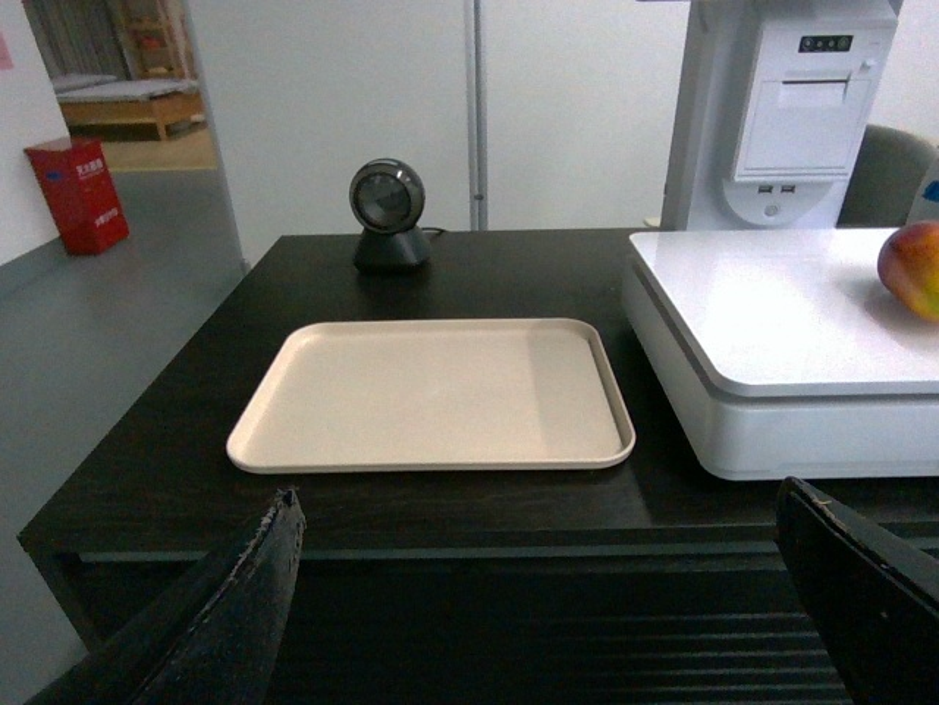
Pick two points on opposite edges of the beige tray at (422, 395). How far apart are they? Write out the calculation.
True span ≈ 30.1 cm
Edge pixels: (253, 398), (618, 392)
Apparent span = √((618 - 253)² + (398 - 392)²) = 365 px
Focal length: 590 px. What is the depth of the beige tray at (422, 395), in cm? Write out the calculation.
Depth = focal length × true span / apparent span = 590 × 30.1 / 365 = 48.7 cm
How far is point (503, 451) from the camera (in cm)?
43.7
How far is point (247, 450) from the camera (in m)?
0.444
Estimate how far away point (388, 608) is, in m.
0.388
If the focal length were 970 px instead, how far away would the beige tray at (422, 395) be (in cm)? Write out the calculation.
Depth = focal length × true span / apparent span = 970 × 30.1 / 365 = 80.0 cm
